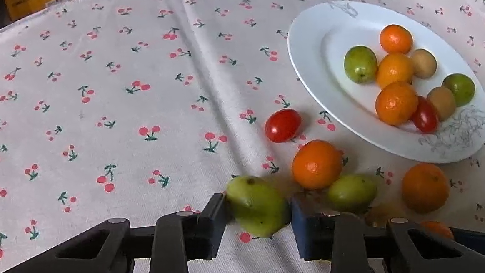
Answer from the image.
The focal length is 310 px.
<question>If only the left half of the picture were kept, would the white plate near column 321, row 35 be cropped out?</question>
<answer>yes</answer>
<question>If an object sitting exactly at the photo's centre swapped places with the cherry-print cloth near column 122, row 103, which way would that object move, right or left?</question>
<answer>left</answer>
